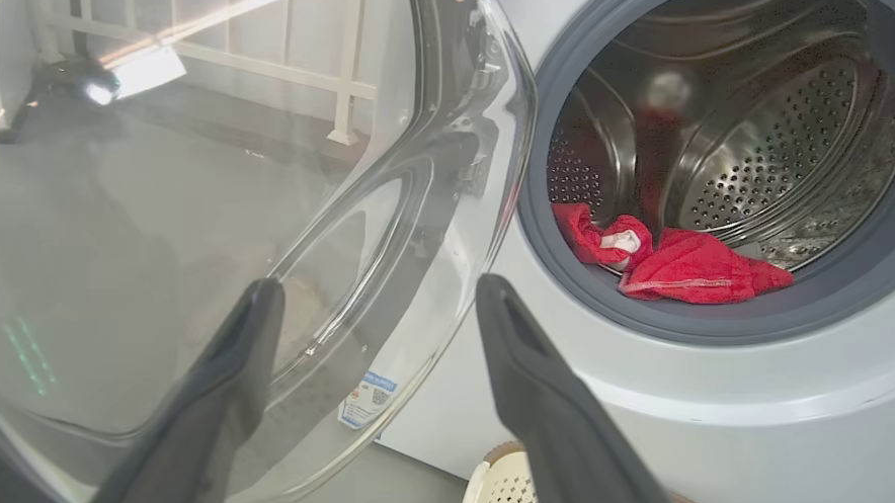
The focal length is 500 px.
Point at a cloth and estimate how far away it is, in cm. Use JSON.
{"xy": [689, 270], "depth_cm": 47.8}
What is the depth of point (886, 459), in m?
0.40
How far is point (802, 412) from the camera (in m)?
0.43
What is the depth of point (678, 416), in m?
0.47
